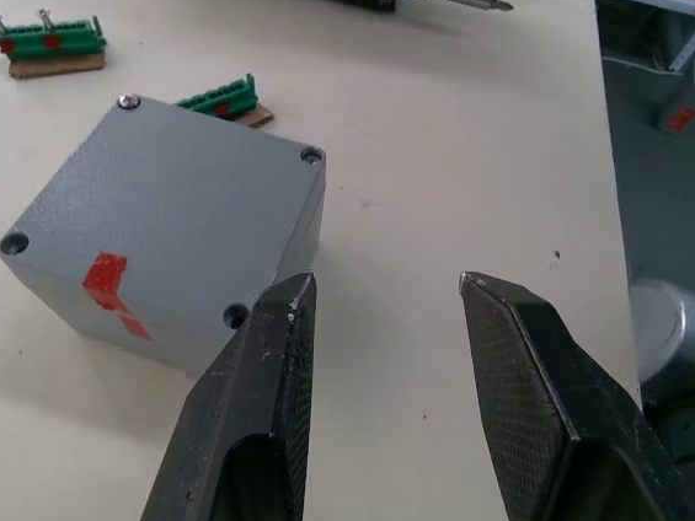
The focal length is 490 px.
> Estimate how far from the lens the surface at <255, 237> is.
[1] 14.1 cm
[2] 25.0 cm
[1]
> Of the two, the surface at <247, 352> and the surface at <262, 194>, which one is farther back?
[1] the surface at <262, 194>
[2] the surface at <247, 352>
[1]
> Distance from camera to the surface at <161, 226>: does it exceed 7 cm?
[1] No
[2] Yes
[2]
